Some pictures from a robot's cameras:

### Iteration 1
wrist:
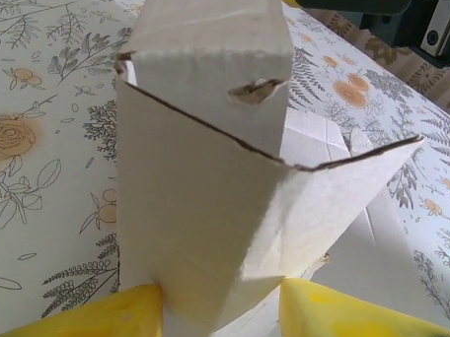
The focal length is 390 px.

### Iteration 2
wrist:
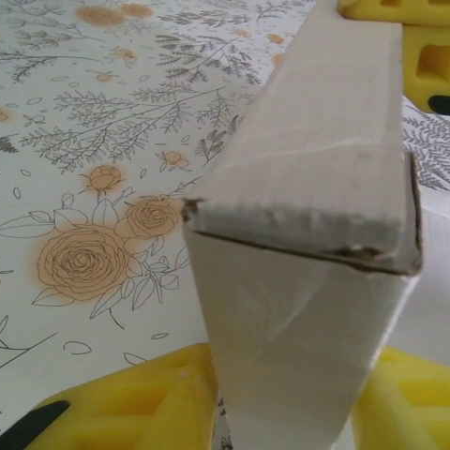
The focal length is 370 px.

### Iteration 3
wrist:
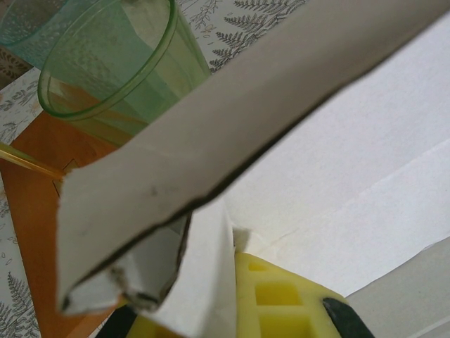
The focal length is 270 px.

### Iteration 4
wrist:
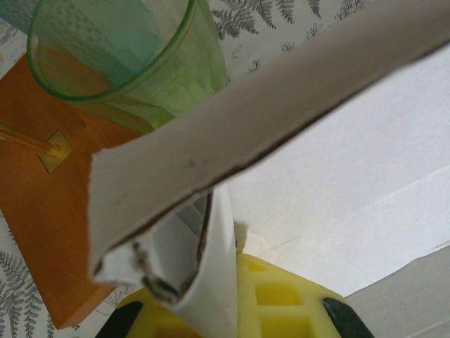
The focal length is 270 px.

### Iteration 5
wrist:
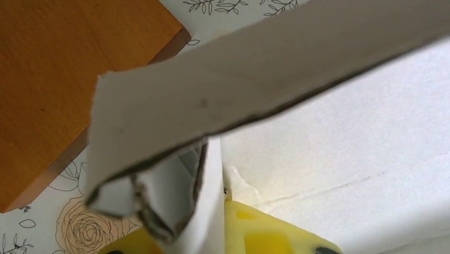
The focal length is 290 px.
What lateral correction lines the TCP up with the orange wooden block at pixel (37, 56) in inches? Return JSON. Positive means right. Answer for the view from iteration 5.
{"right_in": -3.2}
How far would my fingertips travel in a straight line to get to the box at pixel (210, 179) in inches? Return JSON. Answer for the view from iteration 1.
{"estimate_in": 1.9}
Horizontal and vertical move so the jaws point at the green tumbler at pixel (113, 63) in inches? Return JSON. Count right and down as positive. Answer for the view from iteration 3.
{"right_in": -2.9, "down_in": -2.2}
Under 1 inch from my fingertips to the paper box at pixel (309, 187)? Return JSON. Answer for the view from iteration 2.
{"estimate": false}
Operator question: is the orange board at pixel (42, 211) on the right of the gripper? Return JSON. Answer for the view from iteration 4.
{"estimate": false}
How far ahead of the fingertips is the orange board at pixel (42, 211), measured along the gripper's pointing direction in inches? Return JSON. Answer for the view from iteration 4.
{"estimate_in": 3.5}
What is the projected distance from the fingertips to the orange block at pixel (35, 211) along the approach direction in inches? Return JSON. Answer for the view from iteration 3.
{"estimate_in": 4.4}
